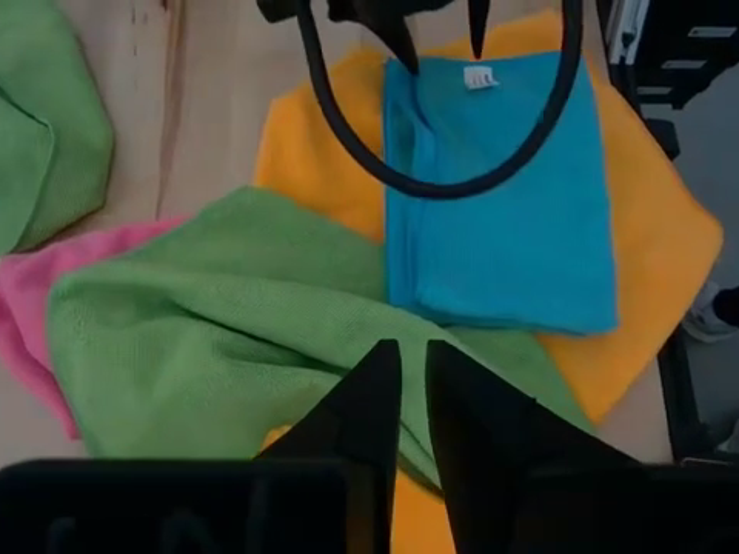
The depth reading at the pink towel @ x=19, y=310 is 274 mm.
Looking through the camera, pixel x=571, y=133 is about 341 mm away.
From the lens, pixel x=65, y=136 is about 328 mm away.
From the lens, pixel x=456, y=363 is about 91 mm away.
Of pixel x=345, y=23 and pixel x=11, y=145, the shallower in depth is pixel x=11, y=145.
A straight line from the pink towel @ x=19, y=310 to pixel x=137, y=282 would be 68 mm long.
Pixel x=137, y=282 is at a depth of 274 mm.
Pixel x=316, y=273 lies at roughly 314 mm from the camera.
